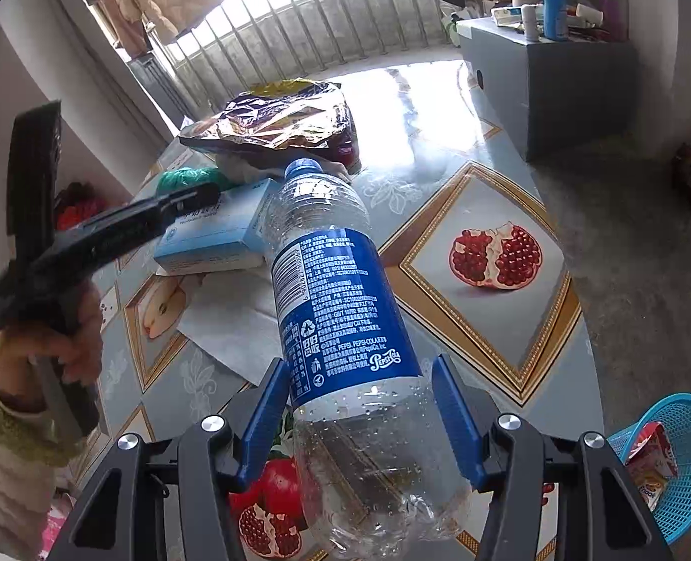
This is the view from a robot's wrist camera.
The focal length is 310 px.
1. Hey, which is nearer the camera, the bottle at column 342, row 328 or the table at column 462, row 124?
The nearer one is the bottle.
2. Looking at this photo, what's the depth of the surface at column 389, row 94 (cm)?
Somewhere near 33.2 cm.
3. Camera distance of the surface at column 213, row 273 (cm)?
The depth is 26.4 cm.
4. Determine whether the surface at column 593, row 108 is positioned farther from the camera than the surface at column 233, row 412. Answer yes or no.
yes
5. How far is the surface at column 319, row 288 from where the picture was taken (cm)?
12.7 cm from the camera.
